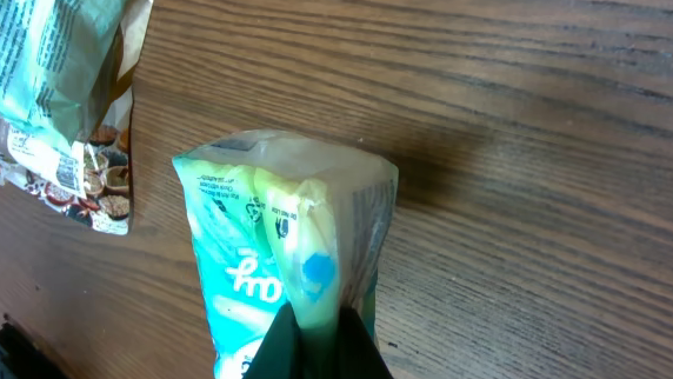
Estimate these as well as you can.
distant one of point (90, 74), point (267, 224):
Point (90, 74)
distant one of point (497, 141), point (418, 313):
Point (418, 313)
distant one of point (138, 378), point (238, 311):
Point (138, 378)
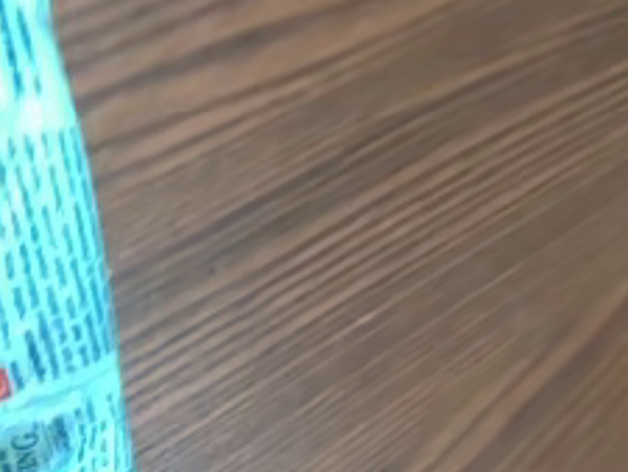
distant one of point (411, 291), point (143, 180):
Point (411, 291)
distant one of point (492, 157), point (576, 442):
Point (576, 442)
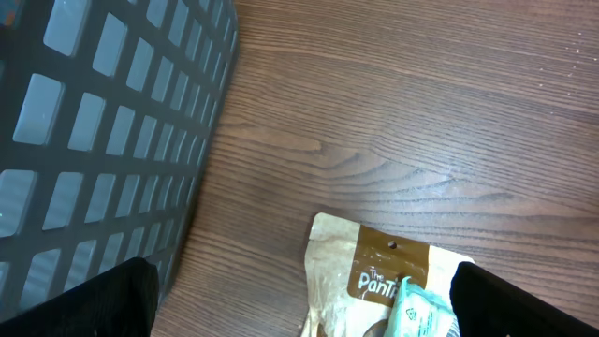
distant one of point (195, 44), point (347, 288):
Point (347, 288)
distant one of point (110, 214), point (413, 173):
Point (413, 173)
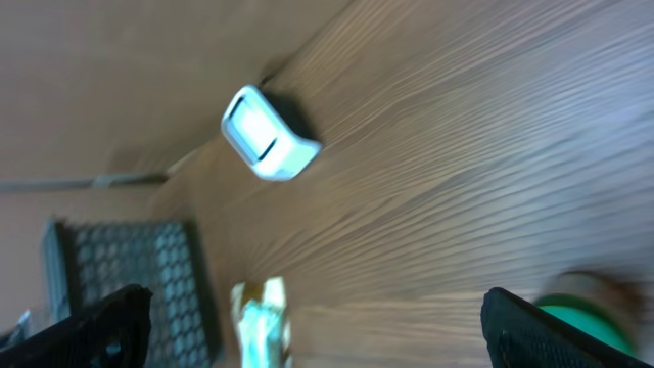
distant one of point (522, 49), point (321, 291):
Point (321, 291)
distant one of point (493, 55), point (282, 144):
Point (282, 144)
